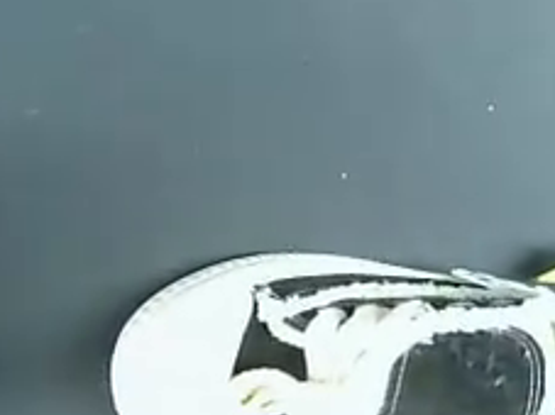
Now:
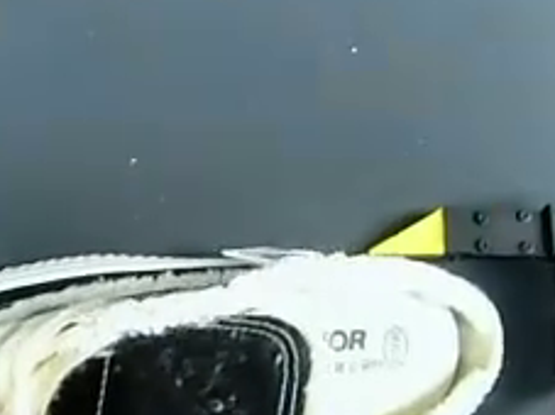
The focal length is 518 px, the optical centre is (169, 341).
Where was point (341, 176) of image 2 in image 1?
[479, 208]
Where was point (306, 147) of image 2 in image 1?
[459, 182]
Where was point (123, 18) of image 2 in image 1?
[332, 47]
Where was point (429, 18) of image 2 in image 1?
[534, 86]
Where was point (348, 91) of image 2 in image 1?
[485, 141]
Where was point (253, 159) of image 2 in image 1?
[426, 187]
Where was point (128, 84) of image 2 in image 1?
[339, 108]
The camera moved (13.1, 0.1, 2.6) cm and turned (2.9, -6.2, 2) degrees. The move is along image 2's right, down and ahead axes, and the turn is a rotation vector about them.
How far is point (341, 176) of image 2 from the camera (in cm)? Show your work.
Same point in image 1: (479, 208)
Lens distortion: too large to triangulate
Depth ≈ 21.8 cm
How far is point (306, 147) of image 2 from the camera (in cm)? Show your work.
Same point in image 1: (459, 182)
Lens distortion: too large to triangulate
Depth ≈ 21.7 cm
